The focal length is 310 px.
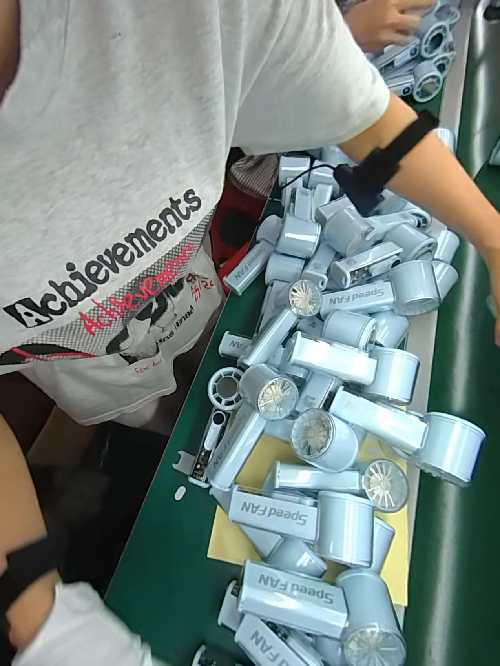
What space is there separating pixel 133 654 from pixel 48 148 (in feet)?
1.054

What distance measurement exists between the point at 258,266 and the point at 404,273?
22.5cm

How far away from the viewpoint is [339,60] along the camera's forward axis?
24.2cm

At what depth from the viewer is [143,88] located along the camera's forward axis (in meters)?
0.182

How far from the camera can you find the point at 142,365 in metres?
0.444

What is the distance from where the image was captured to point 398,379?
364 millimetres

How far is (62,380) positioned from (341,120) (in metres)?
0.428

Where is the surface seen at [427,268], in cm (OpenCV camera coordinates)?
(23.7, -8.6, 41.7)

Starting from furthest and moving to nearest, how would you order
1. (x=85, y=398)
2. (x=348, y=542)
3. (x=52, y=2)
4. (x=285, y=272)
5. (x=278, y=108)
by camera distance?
1. (x=285, y=272)
2. (x=85, y=398)
3. (x=348, y=542)
4. (x=278, y=108)
5. (x=52, y=2)

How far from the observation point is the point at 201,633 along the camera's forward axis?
0.352m

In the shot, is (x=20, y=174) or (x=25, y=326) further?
(x=25, y=326)

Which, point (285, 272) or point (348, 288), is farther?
point (285, 272)

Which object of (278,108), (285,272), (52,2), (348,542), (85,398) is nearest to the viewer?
(52,2)

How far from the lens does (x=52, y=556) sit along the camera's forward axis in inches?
9.97

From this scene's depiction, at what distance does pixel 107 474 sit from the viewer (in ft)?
3.641

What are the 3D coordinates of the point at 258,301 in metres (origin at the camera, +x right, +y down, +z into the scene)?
(0.014, -0.052, 0.515)

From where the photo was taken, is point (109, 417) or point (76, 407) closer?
point (76, 407)

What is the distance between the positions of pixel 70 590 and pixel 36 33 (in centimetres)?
32.8

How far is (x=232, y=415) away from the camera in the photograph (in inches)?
16.57

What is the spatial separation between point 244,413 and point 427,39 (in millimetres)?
845

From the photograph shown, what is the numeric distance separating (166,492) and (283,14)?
1.620ft

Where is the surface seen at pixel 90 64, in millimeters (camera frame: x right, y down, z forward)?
(-84, -142, 165)

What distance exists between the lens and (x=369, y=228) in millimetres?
454
